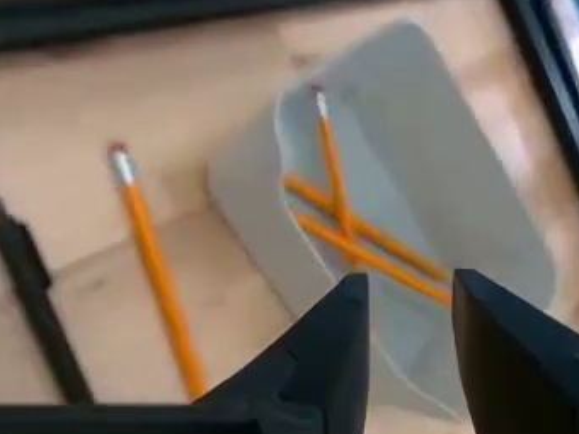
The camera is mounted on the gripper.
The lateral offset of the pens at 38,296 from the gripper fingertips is 13.9 centimetres to the left.
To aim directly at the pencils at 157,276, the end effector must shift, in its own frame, down.
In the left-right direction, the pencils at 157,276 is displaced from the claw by 10.4 centimetres to the left.
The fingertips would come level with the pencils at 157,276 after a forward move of 13.2 centimetres.
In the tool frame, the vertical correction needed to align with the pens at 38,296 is 5.7 centimetres down.
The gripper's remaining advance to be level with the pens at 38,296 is 9.7 centimetres.
